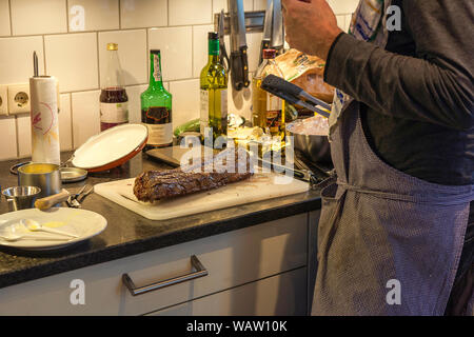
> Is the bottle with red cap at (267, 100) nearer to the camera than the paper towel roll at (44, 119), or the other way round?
the paper towel roll
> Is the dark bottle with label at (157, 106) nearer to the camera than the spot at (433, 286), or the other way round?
the spot at (433, 286)
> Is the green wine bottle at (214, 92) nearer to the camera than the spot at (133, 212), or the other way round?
the spot at (133, 212)
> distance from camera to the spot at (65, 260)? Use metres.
2.099 m
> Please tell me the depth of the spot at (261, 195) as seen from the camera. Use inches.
96.0 in
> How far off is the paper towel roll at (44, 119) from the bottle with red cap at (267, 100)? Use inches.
28.5 in
